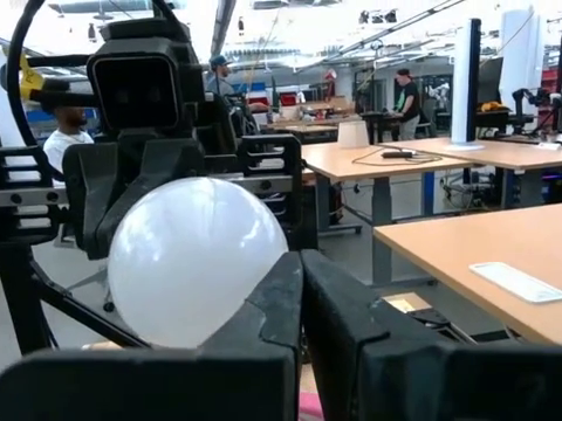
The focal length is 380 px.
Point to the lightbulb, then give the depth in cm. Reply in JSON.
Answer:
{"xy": [197, 262], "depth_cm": 11.0}

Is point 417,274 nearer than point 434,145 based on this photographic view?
Yes

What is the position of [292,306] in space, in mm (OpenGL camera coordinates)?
(2, -18, -73)

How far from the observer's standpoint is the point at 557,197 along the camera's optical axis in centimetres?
259.3

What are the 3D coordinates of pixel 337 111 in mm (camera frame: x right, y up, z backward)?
(650, 1144, -4405)

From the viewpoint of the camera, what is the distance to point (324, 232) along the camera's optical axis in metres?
3.15

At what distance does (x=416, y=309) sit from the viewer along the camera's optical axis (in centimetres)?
79.2

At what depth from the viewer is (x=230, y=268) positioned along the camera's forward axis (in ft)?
0.36

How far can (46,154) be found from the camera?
0.21m

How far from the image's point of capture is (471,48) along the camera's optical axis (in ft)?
8.36

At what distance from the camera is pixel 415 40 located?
4858 millimetres

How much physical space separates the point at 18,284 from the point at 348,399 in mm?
622

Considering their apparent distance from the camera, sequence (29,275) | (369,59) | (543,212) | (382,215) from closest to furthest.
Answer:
(29,275), (543,212), (382,215), (369,59)

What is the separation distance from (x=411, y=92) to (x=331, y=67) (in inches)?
41.35

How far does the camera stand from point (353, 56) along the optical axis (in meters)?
4.84

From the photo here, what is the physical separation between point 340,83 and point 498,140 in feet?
7.73

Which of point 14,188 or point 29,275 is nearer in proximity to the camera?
point 14,188

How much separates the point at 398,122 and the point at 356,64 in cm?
102.7
